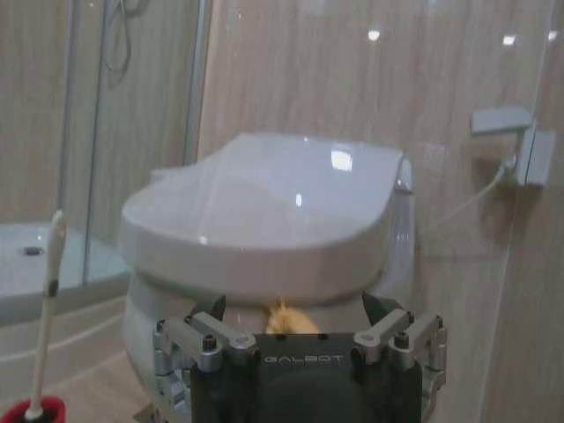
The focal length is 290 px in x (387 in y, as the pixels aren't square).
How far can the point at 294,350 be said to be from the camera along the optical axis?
131 mm

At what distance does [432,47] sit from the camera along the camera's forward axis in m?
0.752

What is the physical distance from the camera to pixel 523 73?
670 millimetres

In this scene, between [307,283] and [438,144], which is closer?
[307,283]

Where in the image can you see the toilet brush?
[46,307]

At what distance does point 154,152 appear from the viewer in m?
1.010

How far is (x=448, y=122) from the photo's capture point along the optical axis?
2.415ft

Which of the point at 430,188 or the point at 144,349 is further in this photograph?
the point at 430,188

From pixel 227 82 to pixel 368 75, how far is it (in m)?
0.483

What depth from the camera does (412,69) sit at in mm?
772

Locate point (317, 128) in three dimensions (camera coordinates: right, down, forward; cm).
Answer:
(10.1, -20.4, 89.1)

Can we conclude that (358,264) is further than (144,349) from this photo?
Yes

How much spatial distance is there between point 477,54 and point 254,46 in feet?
2.136

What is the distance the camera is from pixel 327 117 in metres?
0.869

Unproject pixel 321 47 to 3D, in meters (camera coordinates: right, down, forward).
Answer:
(0.111, -0.387, 0.877)

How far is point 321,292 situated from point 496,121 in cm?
56.0

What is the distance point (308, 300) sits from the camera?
0.288m

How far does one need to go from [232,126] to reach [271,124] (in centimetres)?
15.1
